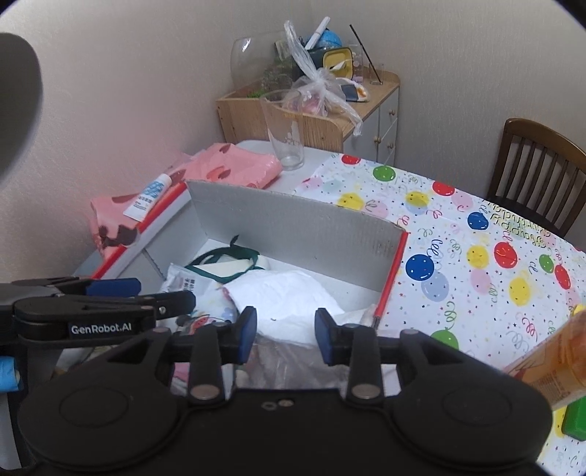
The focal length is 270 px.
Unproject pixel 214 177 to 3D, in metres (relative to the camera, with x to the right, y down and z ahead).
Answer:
(-0.144, -0.142, 0.513)

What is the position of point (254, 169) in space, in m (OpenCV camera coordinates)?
(-0.058, -0.143, 0.472)

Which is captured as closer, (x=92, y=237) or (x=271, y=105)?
(x=271, y=105)

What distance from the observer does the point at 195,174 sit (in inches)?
21.36

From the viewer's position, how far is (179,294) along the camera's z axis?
0.594 ft

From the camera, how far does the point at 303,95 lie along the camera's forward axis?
0.561m

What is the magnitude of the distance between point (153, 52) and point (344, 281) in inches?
23.86

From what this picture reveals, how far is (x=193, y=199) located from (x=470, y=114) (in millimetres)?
1020

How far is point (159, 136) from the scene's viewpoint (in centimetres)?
54.6

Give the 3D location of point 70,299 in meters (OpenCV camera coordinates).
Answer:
(-0.127, 0.030, 0.121)

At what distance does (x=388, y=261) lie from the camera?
270mm

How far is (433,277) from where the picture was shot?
1.037ft

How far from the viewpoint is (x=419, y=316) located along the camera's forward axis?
0.935 feet

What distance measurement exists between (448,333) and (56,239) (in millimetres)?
677

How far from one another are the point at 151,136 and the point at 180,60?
7.91 inches

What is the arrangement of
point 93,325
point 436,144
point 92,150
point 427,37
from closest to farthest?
point 93,325 < point 92,150 < point 427,37 < point 436,144

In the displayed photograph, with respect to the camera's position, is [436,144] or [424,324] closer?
[424,324]

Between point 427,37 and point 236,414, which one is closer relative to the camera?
point 236,414

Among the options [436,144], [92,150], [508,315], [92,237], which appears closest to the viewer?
[508,315]

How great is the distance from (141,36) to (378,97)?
2.219ft

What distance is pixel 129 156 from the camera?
1.640ft

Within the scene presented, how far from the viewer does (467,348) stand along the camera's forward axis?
0.809 ft

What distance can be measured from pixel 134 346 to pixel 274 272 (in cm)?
18.4
